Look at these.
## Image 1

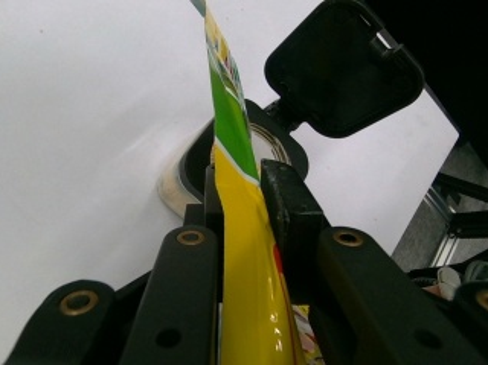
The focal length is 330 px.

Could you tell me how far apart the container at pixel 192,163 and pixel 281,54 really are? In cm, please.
8.5 centimeters

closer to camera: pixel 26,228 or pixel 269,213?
pixel 269,213

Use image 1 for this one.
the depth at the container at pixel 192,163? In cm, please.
19.6 centimeters

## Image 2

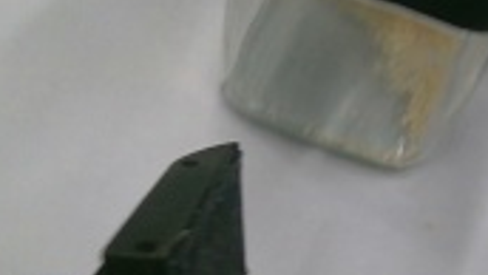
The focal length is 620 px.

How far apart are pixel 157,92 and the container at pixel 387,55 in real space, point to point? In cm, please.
8.0 centimeters

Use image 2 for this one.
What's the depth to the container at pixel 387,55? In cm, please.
14.8 centimeters

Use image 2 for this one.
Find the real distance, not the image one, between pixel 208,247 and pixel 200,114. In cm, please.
11.5 centimeters

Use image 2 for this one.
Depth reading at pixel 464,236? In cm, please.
18.2 centimeters

